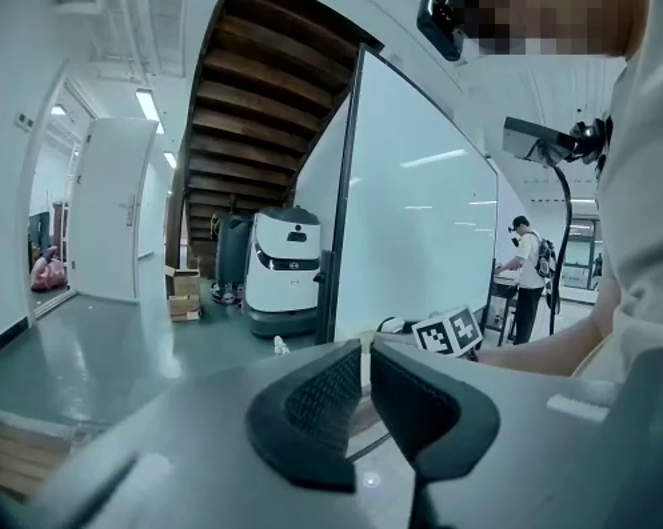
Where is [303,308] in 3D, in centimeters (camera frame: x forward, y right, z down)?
(171.4, -24.0, 37.3)

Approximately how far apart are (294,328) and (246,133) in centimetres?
181.4

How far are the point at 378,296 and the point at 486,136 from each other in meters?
3.08

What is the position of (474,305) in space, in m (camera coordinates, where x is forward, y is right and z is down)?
(0.933, 0.772, 0.245)

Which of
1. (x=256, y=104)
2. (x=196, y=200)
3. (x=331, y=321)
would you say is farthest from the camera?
(x=196, y=200)

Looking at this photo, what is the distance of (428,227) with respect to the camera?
0.59 m

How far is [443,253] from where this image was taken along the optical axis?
668 mm

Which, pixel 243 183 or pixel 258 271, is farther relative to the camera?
pixel 243 183

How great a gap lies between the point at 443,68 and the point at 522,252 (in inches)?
77.87

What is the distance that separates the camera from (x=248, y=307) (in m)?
1.70

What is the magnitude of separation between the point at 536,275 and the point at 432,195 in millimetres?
2105

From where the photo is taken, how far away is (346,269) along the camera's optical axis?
1.480 feet

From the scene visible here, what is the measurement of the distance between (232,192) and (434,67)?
97.51 inches

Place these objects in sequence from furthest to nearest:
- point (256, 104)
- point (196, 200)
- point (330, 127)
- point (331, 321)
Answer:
point (196, 200)
point (330, 127)
point (256, 104)
point (331, 321)

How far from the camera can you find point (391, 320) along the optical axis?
420mm

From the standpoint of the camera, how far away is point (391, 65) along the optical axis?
417 millimetres

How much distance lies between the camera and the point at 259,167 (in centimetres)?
218.8

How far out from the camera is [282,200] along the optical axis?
2.66m

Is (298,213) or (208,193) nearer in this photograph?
(298,213)

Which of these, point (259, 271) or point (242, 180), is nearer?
point (259, 271)

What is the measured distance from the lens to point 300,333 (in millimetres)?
1720

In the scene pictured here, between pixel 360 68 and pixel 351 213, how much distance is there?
39.2 cm

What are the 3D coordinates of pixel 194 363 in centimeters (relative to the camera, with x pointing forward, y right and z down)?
(120.1, -93.3, 66.8)
